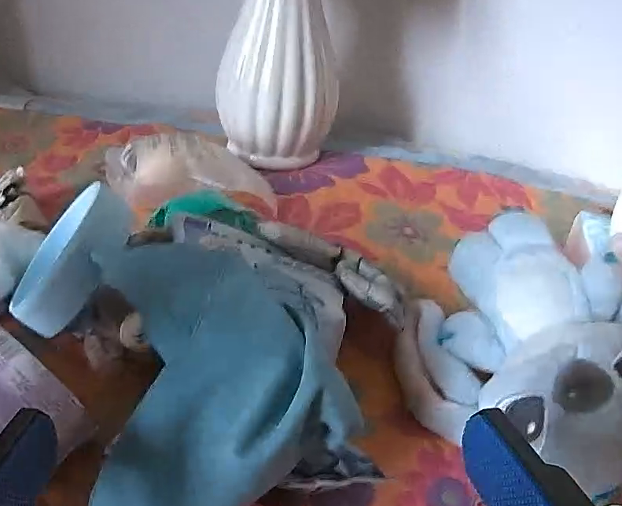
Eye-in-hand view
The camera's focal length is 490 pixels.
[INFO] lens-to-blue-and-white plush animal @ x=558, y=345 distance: 158 mm
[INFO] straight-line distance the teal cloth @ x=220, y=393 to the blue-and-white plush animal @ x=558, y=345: 121 mm
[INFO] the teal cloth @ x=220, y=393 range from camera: 115 mm
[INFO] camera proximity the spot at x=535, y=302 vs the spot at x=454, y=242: the spot at x=535, y=302
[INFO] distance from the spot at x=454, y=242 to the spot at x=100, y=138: 292 mm
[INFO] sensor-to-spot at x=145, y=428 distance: 108 mm
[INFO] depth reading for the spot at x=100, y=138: 373 mm
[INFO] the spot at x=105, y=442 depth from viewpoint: 157 mm
